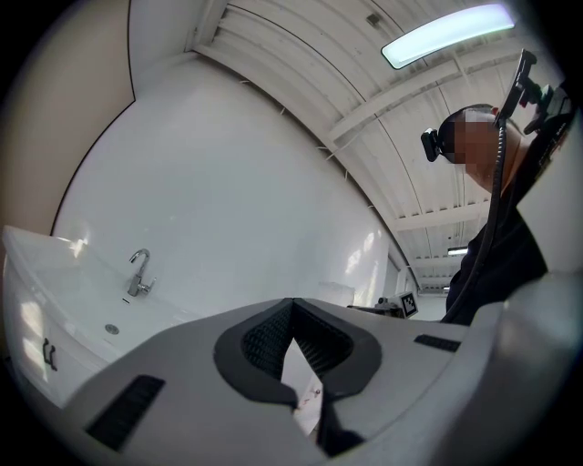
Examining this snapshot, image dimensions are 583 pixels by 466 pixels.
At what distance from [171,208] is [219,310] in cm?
69.4

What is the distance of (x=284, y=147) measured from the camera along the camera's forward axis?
1231mm

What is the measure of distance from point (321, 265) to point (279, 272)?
1.492 ft

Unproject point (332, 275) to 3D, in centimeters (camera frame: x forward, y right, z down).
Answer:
(134.1, 41.0, 43.7)

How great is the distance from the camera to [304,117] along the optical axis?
1.227m

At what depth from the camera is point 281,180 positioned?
3.793 feet

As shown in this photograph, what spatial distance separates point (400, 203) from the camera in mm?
1902

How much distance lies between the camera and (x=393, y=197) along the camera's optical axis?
1.878 metres

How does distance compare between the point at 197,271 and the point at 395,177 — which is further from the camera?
the point at 395,177

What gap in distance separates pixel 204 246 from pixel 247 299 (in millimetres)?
449

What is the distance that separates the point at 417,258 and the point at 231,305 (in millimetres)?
4549

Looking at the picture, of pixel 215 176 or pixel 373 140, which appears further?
pixel 373 140

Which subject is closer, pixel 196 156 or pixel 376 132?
pixel 196 156

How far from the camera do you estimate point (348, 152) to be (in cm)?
154.3

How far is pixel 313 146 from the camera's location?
58.98 inches

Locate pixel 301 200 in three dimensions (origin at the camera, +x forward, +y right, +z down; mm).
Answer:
(1244, 84, -297)

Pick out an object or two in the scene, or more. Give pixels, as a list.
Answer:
- faucet (139,274)

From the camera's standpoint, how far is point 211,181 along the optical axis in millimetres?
818
